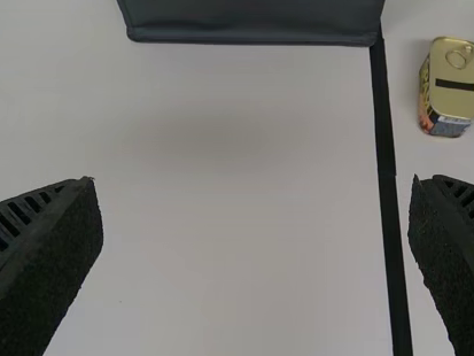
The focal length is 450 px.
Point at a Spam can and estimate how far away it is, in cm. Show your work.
Location: (451, 74)
Edge pixels: (451, 38), (451, 137)
Span in the image = 137 - 38 = 99 px
Real span: about 10.9 cm
Depth = focal length * real span / span in the image = 450 * 10.9 / 99 = 49.5 cm
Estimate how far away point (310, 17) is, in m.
0.504
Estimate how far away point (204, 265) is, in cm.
42.7
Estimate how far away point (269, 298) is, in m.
0.416
